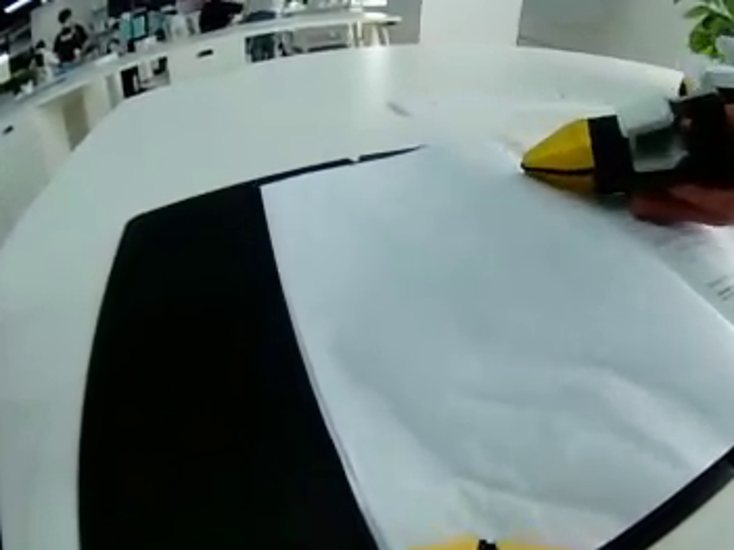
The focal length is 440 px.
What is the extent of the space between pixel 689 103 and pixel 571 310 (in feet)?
0.492

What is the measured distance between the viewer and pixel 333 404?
6.21 inches

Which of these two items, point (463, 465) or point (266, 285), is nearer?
point (463, 465)

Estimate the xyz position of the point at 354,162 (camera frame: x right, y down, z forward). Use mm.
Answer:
(-13, -89, 343)

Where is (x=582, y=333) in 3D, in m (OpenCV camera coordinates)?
(0.091, 0.024, 0.170)

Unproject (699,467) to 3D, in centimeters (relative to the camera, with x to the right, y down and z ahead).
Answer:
(11.4, 6.6, 11.1)

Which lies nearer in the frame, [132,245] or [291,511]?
[291,511]

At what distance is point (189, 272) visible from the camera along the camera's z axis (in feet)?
0.789

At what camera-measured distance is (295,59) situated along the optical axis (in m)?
0.857

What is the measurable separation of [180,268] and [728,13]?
0.976m

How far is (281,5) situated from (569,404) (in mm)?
4774

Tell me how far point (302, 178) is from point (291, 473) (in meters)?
0.230

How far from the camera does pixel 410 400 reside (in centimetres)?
15.5

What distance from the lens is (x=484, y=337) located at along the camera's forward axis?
0.577 feet

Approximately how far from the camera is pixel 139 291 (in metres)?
0.233

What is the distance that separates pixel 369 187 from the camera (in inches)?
11.74

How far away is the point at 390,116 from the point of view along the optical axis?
44.6 centimetres

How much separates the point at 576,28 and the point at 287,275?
135.38 inches

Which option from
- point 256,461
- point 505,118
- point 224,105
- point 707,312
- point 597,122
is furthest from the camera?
point 224,105

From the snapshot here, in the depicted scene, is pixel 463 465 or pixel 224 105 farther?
pixel 224 105

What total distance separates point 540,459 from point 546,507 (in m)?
0.018

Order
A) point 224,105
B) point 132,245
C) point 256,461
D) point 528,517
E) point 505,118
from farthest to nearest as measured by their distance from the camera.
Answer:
point 224,105, point 505,118, point 132,245, point 256,461, point 528,517

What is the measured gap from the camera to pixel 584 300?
186mm
